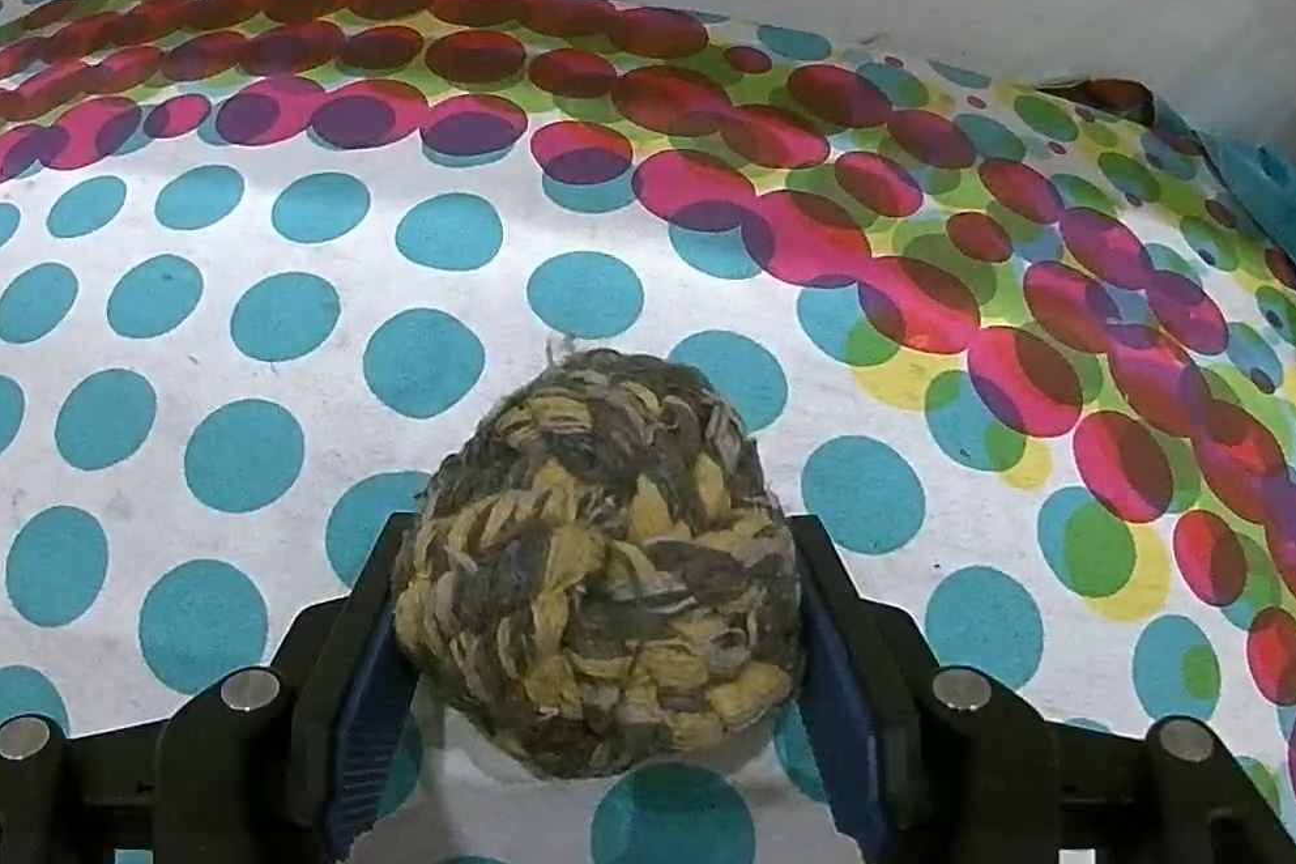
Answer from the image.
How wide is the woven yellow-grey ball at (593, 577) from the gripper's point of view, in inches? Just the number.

1.8

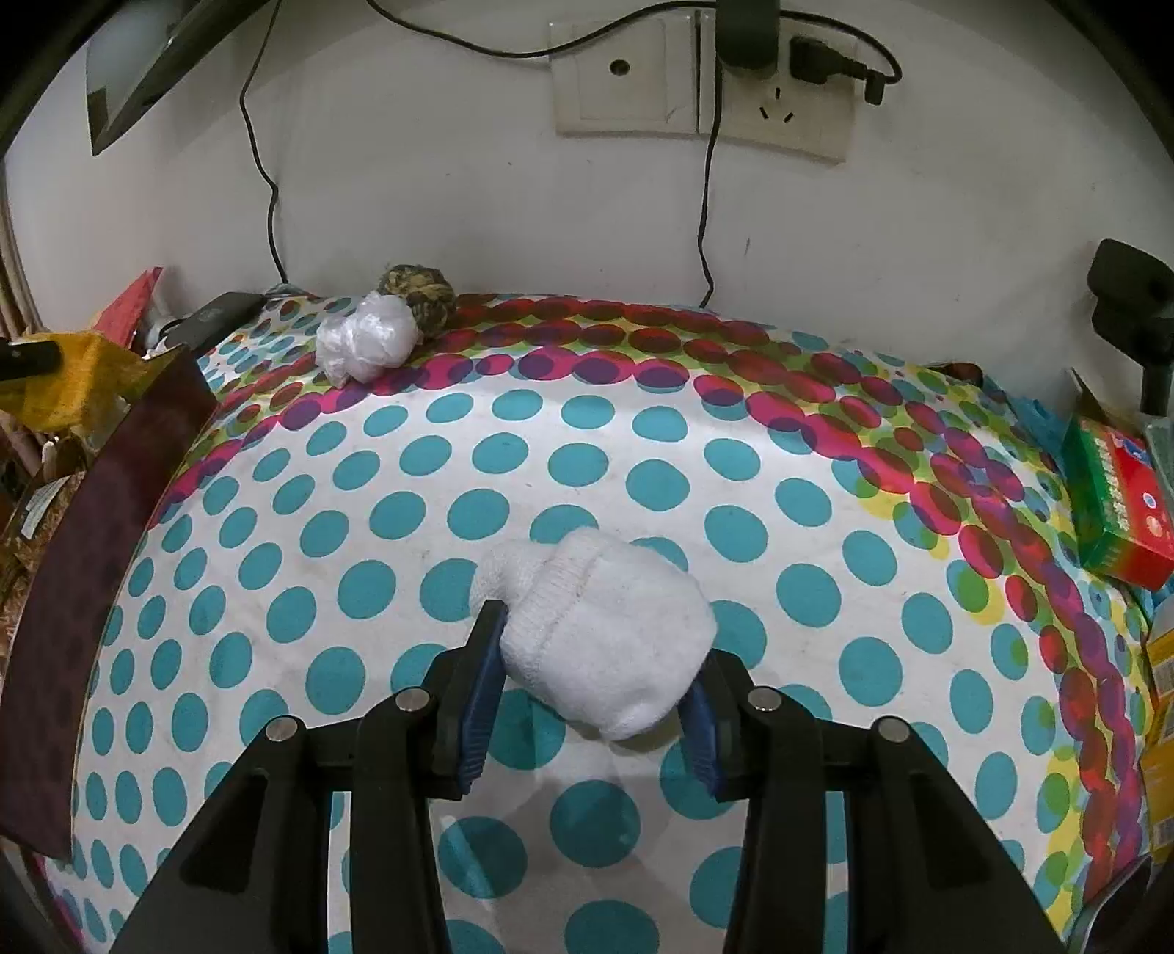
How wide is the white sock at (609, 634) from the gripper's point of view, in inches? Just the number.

1.7

